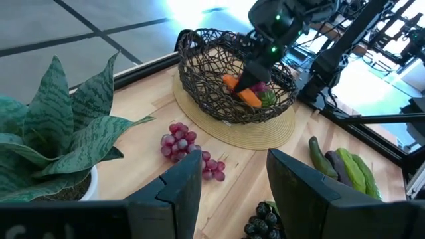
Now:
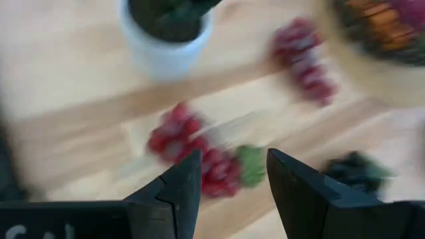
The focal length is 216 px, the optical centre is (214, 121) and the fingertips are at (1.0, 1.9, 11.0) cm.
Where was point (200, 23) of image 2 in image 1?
[90, 176]
